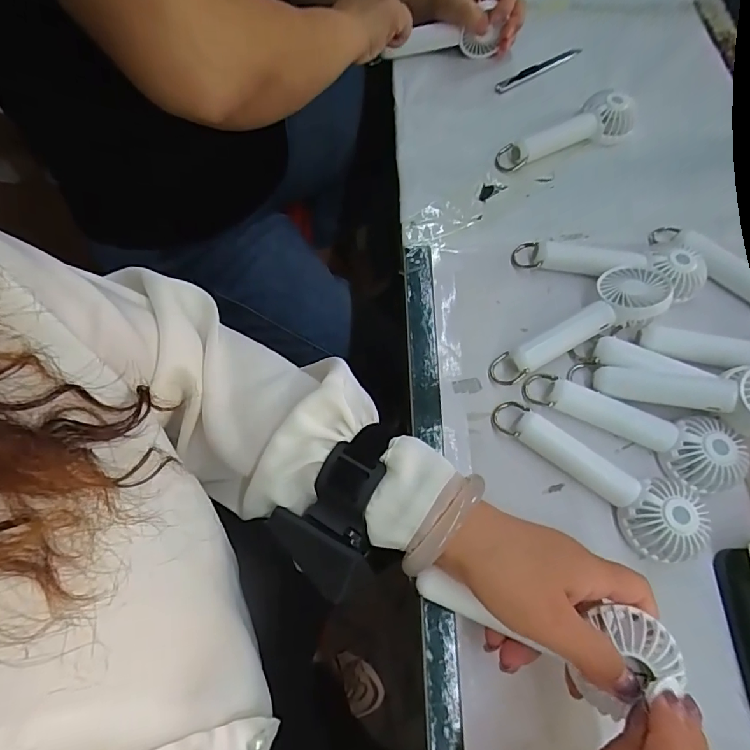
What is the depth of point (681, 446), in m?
0.349
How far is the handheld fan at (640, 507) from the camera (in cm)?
34.6
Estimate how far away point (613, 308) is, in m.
0.367
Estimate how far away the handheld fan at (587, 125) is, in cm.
49.3
